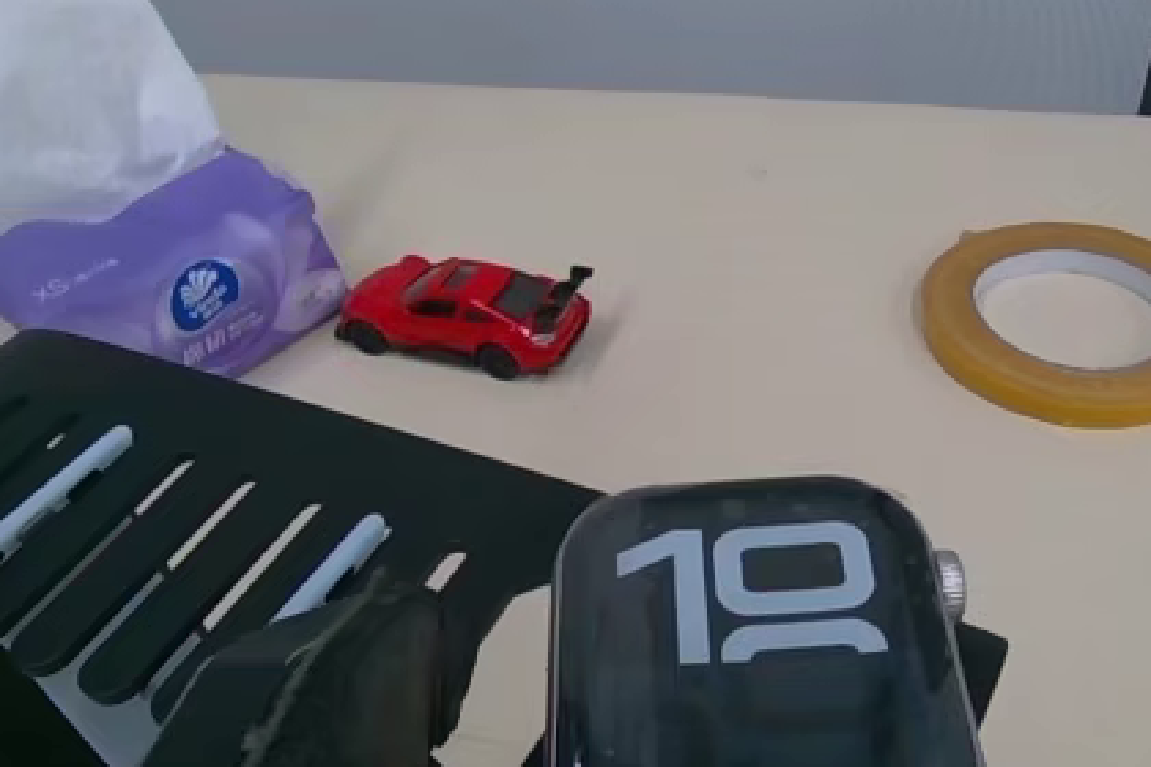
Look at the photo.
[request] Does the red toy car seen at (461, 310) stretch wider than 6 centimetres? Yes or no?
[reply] no
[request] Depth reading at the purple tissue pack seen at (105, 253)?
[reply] 35.8 centimetres
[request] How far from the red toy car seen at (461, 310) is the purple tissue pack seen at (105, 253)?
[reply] 12.0 centimetres
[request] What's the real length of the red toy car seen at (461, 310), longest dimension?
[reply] 9.5 centimetres
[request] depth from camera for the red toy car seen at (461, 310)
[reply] 39.6 centimetres
